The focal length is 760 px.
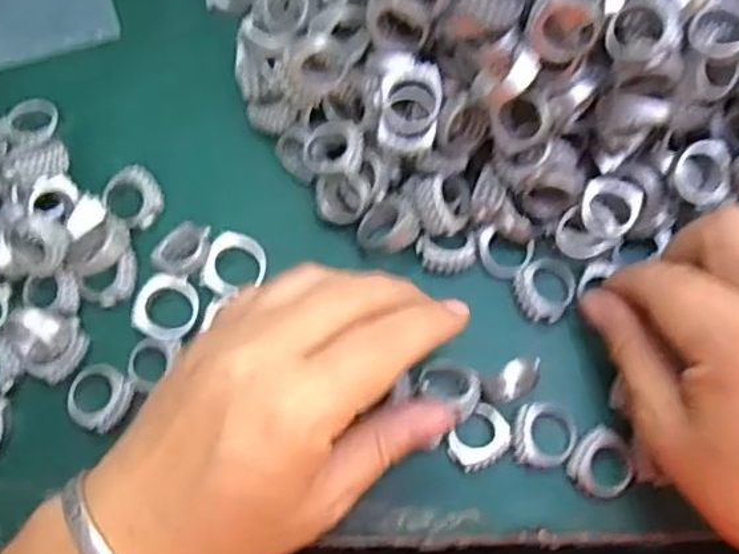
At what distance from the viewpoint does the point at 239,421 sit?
222mm

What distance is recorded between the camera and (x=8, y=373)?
29.6 centimetres

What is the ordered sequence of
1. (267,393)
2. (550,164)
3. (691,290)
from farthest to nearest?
(550,164), (691,290), (267,393)

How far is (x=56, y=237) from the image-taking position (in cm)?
29.0

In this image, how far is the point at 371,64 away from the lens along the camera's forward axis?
0.975 ft

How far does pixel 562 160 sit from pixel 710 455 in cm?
12.4

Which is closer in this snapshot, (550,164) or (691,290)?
(691,290)

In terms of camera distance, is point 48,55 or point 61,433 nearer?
point 61,433

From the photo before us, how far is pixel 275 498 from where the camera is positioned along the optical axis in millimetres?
227

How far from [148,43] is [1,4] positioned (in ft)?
0.224

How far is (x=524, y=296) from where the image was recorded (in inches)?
11.93

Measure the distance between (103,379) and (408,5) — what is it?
18.4 cm

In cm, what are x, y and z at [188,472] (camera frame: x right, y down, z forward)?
(-5.4, 5.9, 22.6)

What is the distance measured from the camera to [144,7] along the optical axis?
1.126 ft

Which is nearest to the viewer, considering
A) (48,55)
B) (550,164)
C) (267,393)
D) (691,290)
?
(267,393)

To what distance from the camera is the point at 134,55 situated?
33.9 cm

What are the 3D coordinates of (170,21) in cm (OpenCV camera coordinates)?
(-9.0, -11.5, 34.2)

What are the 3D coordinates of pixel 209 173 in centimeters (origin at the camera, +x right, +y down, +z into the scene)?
(-7.0, -4.5, 32.9)

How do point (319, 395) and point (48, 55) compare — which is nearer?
point (319, 395)

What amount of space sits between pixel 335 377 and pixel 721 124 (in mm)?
189

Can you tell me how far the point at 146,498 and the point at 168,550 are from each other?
0.017 m

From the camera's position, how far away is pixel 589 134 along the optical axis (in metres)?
0.300

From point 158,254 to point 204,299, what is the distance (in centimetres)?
2.5
